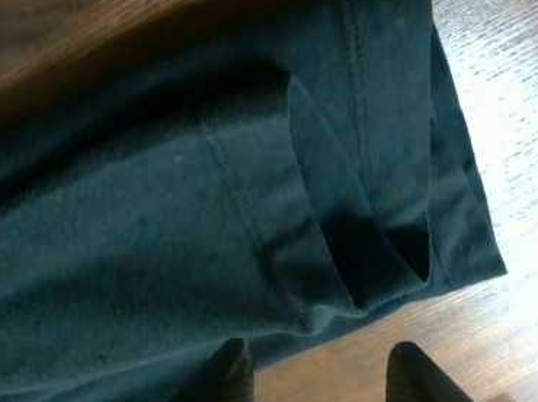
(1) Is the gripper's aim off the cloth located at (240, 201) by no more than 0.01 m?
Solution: No.
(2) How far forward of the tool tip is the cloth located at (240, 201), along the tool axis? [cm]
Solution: 7.0 cm.
